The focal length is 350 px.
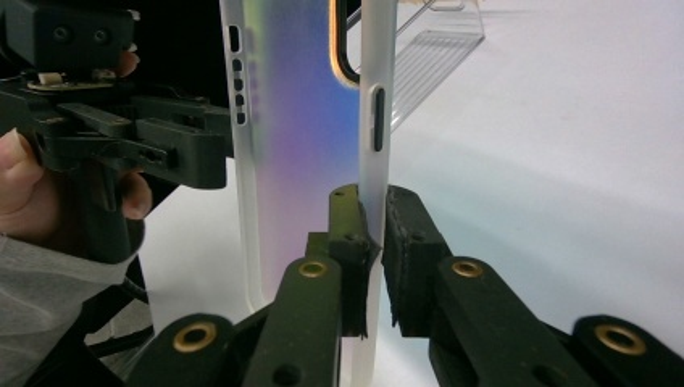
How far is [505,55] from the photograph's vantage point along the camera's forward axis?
0.321m

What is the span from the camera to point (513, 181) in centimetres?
23.7

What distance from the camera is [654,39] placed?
25.0 centimetres

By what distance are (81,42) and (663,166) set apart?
328 millimetres

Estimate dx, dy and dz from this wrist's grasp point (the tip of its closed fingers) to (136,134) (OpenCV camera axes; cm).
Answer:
(-9.7, -3.1, 3.7)

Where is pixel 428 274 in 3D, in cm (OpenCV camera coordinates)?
(1.8, 1.7, 7.3)

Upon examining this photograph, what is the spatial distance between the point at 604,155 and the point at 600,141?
1.2cm

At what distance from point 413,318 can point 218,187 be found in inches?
3.88

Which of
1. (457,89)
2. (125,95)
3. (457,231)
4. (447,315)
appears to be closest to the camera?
(447,315)

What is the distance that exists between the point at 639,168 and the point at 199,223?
0.401m

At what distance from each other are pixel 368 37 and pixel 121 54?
20.6cm

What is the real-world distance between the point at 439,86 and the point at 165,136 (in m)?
0.273

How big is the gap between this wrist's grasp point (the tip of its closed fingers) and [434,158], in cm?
19.0

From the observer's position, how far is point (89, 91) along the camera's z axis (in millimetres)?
182

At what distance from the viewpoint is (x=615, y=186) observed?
0.202 metres

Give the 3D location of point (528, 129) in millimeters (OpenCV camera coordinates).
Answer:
(138, -46, 257)

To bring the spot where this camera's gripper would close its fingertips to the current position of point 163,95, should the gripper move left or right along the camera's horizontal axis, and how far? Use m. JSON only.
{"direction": "left", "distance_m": 0.116}

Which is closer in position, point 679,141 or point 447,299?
point 447,299

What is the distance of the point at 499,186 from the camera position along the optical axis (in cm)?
24.0

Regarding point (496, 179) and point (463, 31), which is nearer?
point (496, 179)

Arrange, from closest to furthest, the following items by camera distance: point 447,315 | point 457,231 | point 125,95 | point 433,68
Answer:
point 447,315, point 125,95, point 457,231, point 433,68

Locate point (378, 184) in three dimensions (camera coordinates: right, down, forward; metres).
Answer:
(0.008, -0.002, 0.079)

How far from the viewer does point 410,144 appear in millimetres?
311

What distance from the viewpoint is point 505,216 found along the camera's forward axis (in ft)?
0.734

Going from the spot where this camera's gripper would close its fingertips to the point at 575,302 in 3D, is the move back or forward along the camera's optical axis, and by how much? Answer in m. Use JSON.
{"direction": "forward", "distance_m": 0.064}

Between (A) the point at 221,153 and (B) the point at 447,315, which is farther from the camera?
(A) the point at 221,153

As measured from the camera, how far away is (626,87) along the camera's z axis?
0.778 feet
